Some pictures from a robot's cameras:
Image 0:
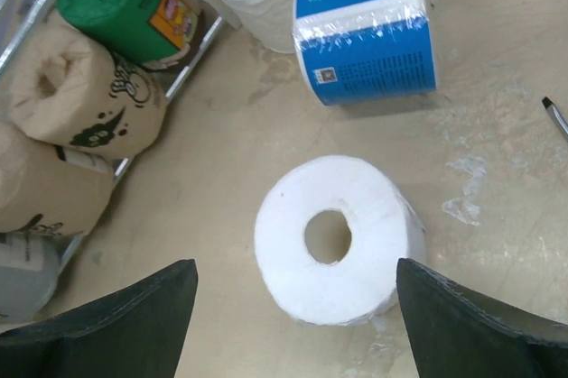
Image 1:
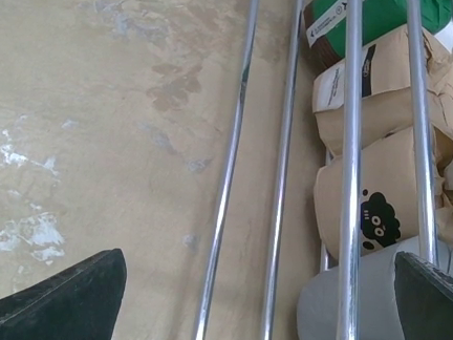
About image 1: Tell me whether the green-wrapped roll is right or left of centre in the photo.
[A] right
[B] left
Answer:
[A]
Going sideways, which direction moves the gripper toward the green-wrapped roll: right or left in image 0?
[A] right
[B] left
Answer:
[B]
